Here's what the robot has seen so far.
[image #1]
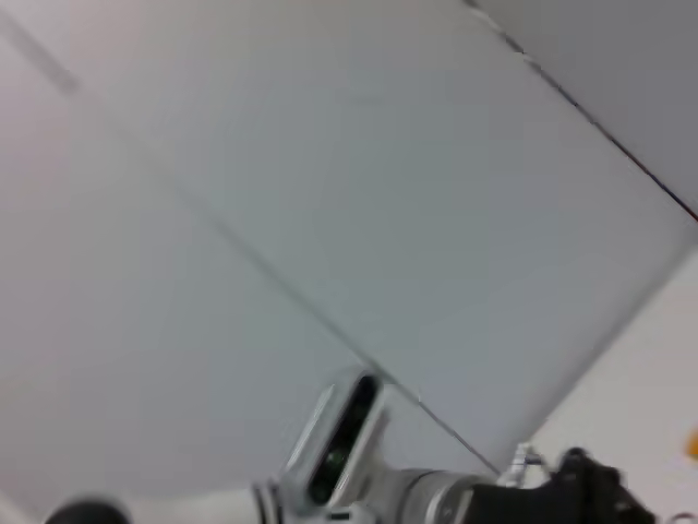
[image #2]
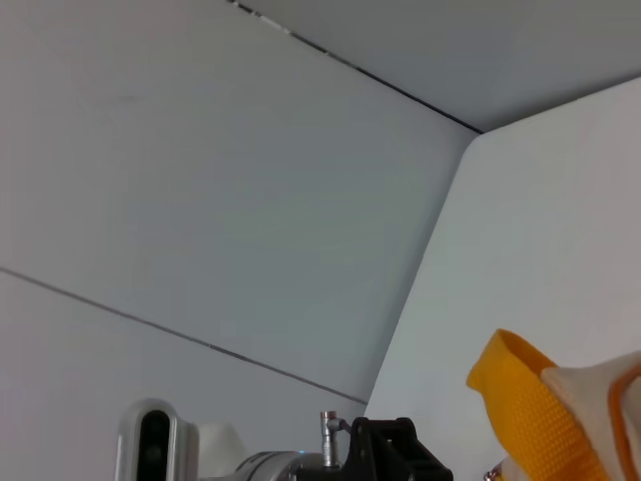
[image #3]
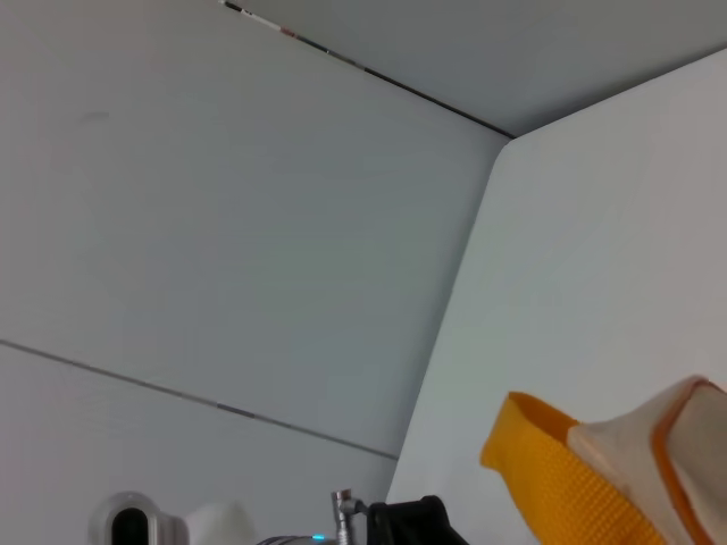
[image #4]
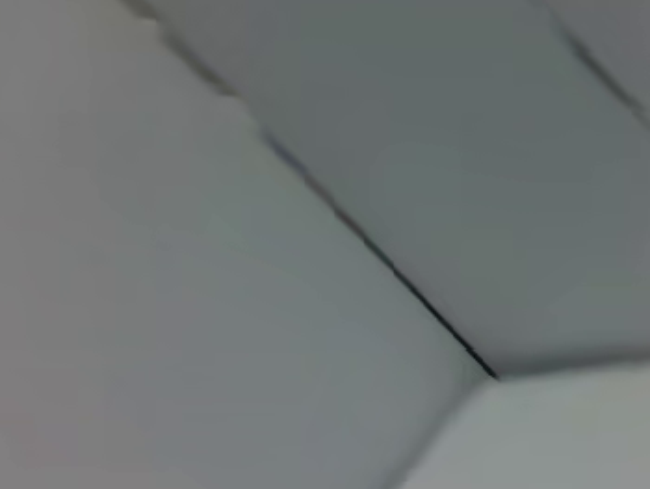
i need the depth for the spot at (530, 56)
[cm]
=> Somewhere near 61.9 centimetres.
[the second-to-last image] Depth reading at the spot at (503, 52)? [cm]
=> About 65.7 centimetres.
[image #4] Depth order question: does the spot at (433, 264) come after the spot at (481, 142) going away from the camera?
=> yes
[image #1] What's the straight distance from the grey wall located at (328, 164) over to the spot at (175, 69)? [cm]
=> I'd say 21.9 centimetres.
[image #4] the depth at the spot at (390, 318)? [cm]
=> Estimated at 96.6 centimetres.
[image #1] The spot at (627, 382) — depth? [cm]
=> 76.0 centimetres.
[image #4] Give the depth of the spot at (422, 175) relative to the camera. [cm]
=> 80.9 centimetres from the camera.
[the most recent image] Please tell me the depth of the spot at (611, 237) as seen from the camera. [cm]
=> 69.7 centimetres from the camera.
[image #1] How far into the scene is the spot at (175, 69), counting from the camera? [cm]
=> About 81.3 centimetres.
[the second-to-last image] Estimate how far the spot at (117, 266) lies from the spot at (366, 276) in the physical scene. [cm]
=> Around 27.3 centimetres, point to point.
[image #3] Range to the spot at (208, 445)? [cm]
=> Somewhere near 74.4 centimetres.
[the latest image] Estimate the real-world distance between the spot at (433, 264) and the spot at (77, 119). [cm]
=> That's roughly 30.2 centimetres.
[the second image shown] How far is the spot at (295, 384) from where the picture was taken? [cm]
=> The spot at (295, 384) sits about 80.3 centimetres away.
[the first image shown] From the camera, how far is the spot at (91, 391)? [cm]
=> It's about 79.1 centimetres away.
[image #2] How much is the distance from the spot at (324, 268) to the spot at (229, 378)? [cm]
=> ~18.8 centimetres
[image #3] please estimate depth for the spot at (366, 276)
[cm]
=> I'd say 80.8 centimetres.
